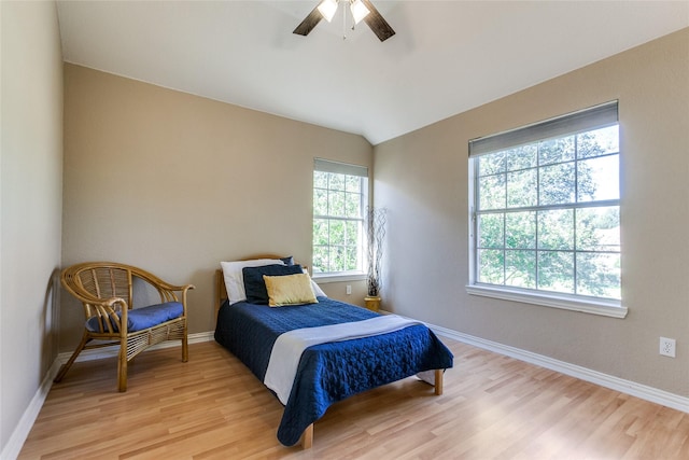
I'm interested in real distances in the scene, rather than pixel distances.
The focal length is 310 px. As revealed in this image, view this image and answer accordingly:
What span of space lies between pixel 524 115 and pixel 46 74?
3.69 meters

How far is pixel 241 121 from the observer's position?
3588 millimetres

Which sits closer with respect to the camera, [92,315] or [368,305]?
[92,315]

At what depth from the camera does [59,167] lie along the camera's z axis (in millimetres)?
2570

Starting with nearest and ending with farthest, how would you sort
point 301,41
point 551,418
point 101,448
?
point 101,448, point 551,418, point 301,41

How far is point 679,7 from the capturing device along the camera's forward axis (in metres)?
2.02

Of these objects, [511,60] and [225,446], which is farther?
[511,60]

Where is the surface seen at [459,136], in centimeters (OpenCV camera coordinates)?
(126, -103, 345)

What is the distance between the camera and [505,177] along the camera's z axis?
315 cm

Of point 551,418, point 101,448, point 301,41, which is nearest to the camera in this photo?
point 101,448

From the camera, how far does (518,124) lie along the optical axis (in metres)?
2.94

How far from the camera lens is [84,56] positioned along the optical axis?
2719 millimetres

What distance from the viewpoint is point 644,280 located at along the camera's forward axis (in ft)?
7.36

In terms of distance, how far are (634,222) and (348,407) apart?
2.43m

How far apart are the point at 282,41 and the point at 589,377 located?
3.78m

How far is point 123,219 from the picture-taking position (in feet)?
9.66

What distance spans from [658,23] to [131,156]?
14.1 feet

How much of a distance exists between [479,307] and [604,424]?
1.40 metres

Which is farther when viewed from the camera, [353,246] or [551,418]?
[353,246]

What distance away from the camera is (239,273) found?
10.7ft

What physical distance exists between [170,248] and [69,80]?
168cm

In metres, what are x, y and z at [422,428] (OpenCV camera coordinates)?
(0.46, 1.16, 1.84)

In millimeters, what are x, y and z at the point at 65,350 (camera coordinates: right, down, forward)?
(-2375, 1025, 2676)
